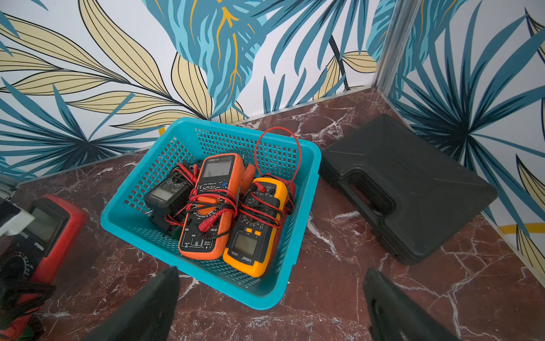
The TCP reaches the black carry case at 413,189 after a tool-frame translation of 9.8 in to the right, 3.5 in down and 8.6 in forward.
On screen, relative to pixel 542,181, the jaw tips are lower.
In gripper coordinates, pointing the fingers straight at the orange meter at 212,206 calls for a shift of 3.7 in to the left and 4.1 in down.
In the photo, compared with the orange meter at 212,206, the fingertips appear lower.
